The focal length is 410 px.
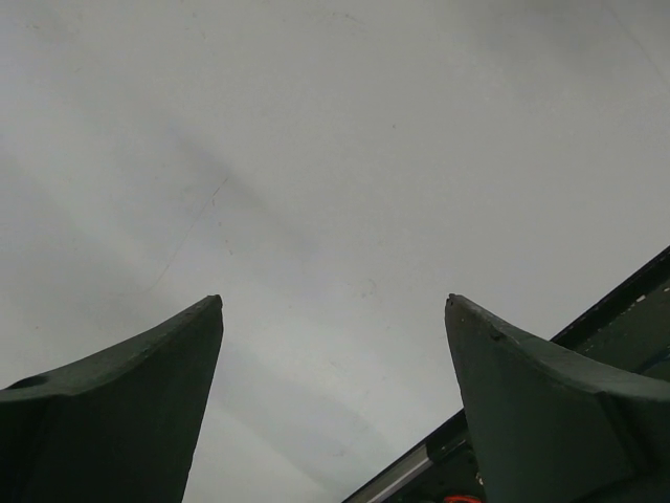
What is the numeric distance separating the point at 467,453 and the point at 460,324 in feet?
1.133

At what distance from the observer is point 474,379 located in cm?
11.7

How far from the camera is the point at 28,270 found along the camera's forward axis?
38.2 centimetres

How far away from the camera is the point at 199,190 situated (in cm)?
34.6

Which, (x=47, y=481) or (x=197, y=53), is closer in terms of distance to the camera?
(x=47, y=481)

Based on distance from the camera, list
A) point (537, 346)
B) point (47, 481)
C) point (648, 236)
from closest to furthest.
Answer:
point (47, 481) → point (537, 346) → point (648, 236)

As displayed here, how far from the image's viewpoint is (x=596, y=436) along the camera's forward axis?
0.204ft

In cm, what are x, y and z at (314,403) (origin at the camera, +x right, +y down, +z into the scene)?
(-2.6, 15.3, 40.9)

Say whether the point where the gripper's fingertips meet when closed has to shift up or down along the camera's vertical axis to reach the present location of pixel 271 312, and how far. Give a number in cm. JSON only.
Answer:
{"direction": "down", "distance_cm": 3.8}

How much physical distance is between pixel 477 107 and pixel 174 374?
0.291 meters

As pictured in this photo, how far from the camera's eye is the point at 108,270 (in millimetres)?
377

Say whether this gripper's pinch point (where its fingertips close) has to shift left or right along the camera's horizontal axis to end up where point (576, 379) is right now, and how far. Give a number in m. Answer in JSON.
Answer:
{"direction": "right", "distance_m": 0.044}

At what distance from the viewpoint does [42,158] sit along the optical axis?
0.346 m

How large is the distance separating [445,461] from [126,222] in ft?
1.287

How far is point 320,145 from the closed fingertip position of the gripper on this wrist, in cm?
20.7

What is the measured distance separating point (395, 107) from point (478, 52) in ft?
0.233

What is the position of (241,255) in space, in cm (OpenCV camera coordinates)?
(-8.8, 0.2, 36.3)

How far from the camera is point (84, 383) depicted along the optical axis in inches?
2.85

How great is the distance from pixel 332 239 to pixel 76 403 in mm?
292

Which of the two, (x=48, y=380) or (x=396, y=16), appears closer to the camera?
(x=48, y=380)

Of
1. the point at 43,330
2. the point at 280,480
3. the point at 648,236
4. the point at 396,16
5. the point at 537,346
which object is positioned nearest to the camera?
the point at 537,346

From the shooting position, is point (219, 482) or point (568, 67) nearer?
point (568, 67)

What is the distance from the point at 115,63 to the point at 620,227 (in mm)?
430

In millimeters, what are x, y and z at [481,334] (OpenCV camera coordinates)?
(39, 23, 111)

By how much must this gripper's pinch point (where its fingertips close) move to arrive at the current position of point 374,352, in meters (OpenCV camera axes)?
(0.034, 0.077, 0.236)

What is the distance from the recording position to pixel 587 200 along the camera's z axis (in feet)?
1.072

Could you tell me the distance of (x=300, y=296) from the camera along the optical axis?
37.2 centimetres
